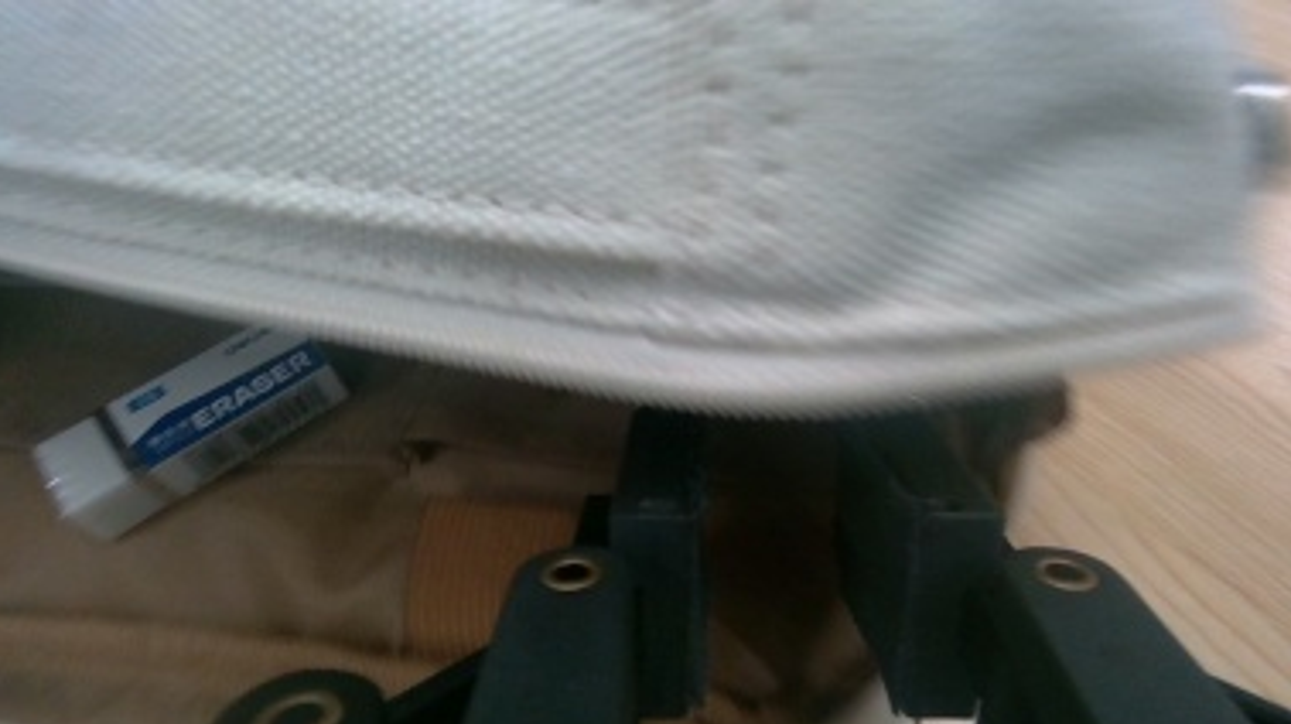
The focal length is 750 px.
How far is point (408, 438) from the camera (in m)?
0.133
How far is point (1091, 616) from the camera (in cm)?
6.3
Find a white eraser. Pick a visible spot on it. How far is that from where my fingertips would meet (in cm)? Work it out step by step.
Where the fingertips would meet: at (764, 452), depth ≈ 11.2 cm
White eraser: at (186, 425), depth ≈ 12.1 cm
Forward = object depth - fingertip depth = 12.1 - 11.2 = 0.9 cm
Right of the fingertips ≈ -9.4 cm
Down from the fingertips ≈ -0.4 cm
Straight-line distance = √(forward² + right² + down²) = √(0.9² + (-9.4)² + (-0.4)²) = 9.5 cm
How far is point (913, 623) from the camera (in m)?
0.075
